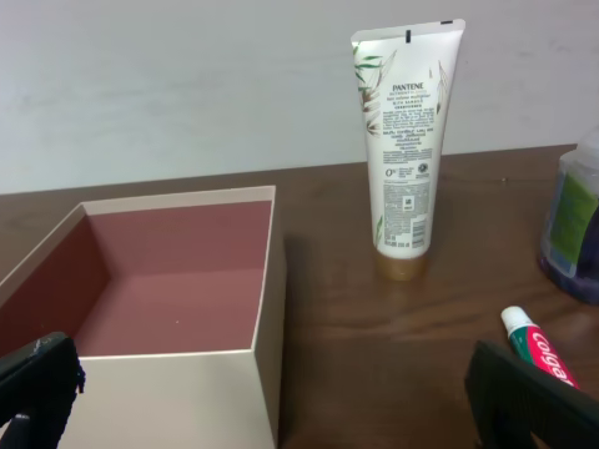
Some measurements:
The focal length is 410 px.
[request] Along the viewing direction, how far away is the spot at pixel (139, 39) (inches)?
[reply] approx. 20.7 in
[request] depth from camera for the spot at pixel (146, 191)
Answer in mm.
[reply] approx. 603 mm
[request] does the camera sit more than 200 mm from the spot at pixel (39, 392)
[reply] no
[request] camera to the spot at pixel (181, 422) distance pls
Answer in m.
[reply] approx. 0.227 m
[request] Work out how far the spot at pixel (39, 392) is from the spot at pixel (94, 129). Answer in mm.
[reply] approx. 606 mm
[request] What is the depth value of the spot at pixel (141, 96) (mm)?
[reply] approx. 567 mm
